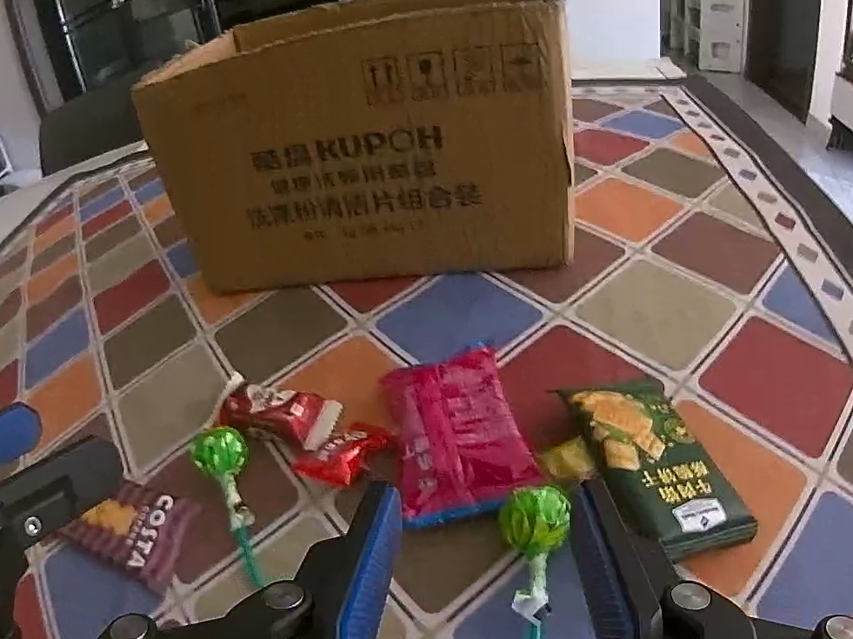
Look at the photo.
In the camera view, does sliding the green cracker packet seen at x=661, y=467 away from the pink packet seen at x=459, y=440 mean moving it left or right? right
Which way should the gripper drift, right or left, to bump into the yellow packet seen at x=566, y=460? right
